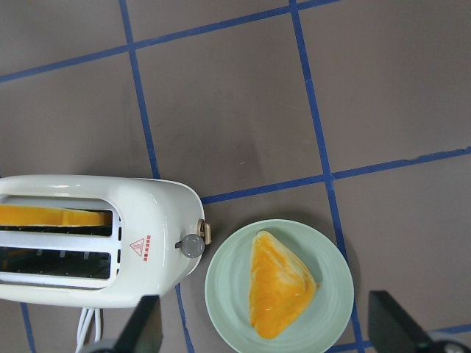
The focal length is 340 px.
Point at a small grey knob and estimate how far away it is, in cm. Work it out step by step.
Pixel: (192, 244)
Edges: (183, 253), (201, 238)
Size in pixels = √((201 − 183)² + (253 − 238)²) = 23 px
True size ≈ 2.4 cm
Depth = focal length × true size / size in pixels = 340 × 2.4 / 23 = 35.5 cm
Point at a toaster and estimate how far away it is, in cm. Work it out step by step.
Pixel: (129, 257)
Edges: (105, 176), (105, 307)
Size in pixels = 307 − 176 = 131 px
True size ≈ 12.8 cm
Depth = focal length × true size / size in pixels = 340 × 12.8 / 131 = 33.2 cm
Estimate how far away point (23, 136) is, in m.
0.52
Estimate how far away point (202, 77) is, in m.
0.49
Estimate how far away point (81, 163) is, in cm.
50.8
